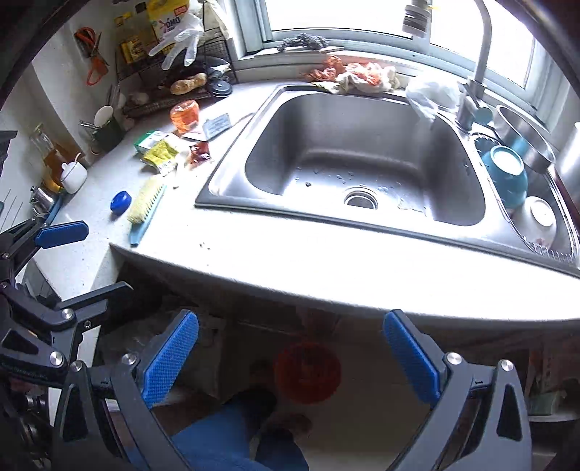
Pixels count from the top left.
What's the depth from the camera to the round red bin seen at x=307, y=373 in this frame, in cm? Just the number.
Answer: 69.0
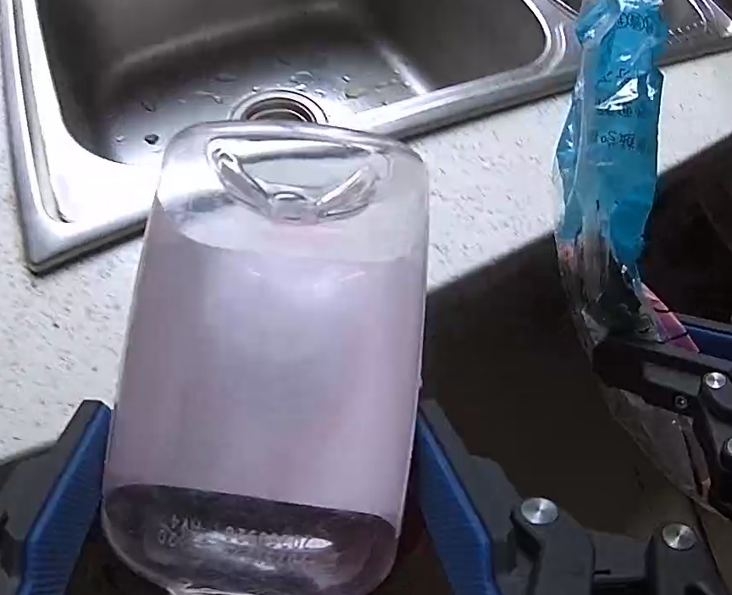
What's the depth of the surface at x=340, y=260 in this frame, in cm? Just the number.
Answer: 9.6
